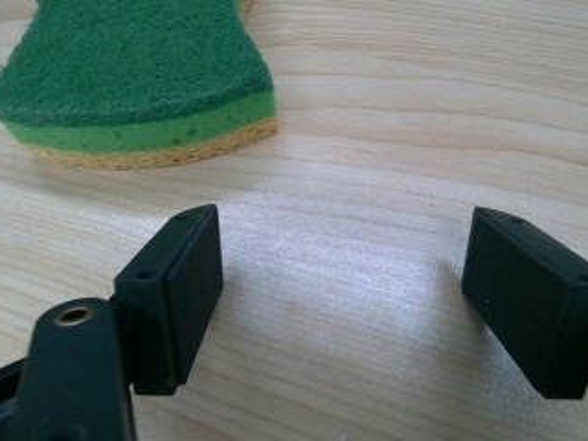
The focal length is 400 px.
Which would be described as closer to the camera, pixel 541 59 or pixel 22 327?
pixel 22 327

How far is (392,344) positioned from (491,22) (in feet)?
0.447

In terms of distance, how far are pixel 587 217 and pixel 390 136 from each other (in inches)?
2.50

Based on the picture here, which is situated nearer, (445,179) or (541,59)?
(445,179)

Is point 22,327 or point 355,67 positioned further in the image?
point 355,67

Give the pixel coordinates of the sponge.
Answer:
[136, 74]

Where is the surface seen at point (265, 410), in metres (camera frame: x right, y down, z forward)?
(-0.007, 0.045, 0.094)

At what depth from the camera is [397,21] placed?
15.8cm

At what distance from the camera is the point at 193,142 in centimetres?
11.9

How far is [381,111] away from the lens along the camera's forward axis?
0.447ft

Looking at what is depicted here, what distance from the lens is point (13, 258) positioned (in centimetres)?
11.4

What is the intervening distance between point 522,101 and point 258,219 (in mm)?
101

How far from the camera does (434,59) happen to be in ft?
0.485

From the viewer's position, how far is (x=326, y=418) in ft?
0.305

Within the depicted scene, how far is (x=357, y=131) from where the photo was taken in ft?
0.434

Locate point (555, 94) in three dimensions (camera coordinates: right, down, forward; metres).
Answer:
(0.093, -0.045, 0.138)

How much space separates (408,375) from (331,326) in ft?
0.073

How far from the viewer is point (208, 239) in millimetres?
87
